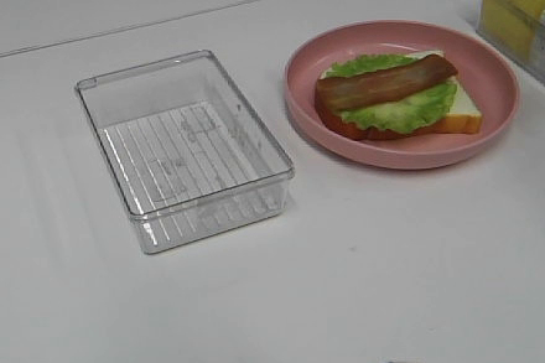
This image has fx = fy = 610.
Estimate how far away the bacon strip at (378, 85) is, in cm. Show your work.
Actual size ~ 12.7 cm
Edge pixels: (318, 99), (454, 68)
Size in the image = sqrt((454 - 318)**2 + (99 - 68)**2) = 139 px
Distance = focal length * actual size / size in the image = 610 * 12.7 / 139 = 55.7 cm
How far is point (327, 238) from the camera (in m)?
0.480
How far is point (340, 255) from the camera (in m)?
0.468
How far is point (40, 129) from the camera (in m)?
0.586
